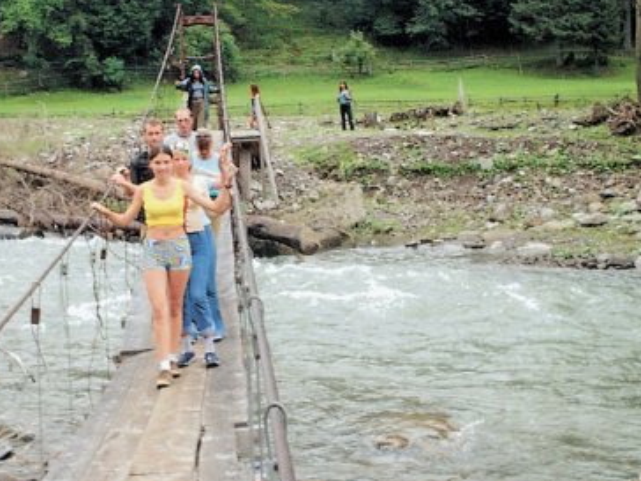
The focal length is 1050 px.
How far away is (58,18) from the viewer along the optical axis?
142 feet

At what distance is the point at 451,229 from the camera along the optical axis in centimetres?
2004

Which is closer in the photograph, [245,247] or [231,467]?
[231,467]

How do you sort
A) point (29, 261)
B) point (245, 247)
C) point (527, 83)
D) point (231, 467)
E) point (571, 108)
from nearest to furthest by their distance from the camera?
point (231, 467)
point (245, 247)
point (29, 261)
point (571, 108)
point (527, 83)

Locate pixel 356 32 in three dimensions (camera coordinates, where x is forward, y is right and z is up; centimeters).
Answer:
(4843, 169, 967)

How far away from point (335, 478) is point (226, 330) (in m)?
1.50

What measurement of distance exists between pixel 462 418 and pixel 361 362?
2.10 meters

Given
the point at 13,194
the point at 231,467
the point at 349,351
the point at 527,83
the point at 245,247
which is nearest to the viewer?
the point at 231,467

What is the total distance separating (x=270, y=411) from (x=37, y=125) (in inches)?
1031

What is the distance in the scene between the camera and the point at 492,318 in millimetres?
14129

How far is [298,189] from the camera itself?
22792 millimetres

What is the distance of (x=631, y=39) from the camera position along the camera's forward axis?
53.1 metres

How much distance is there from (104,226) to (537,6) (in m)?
33.5

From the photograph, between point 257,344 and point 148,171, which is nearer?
point 257,344

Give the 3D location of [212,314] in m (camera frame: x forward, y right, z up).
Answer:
(8.42, -0.87, -0.59)

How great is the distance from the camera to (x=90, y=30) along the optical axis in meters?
44.1

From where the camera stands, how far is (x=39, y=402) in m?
10.2

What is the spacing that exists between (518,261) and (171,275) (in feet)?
36.2

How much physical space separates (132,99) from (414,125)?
625 inches

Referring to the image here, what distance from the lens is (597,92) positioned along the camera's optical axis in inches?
1442

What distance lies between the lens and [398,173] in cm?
2322

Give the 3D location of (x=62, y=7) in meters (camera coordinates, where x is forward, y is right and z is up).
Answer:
(43.26, -10.95, 9.87)

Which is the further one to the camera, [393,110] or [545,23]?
[545,23]
